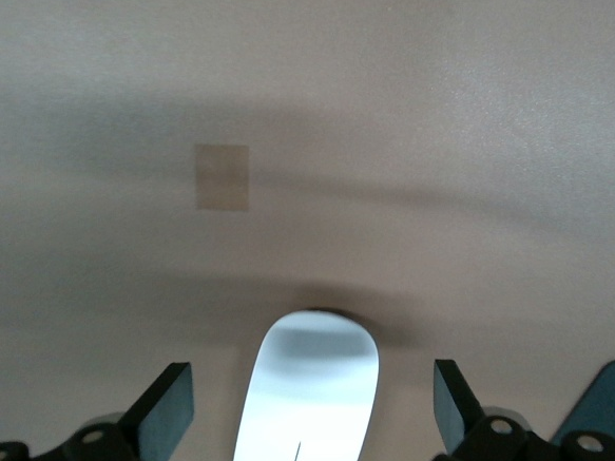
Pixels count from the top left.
> how to center the jaws on the small white oval mouse? left or right, up or down, how much
left: 0.4 centimetres, down: 2.6 centimetres
> Along the tool's pointing axis, how far past the tip is the small white oval mouse?
2.6 centimetres
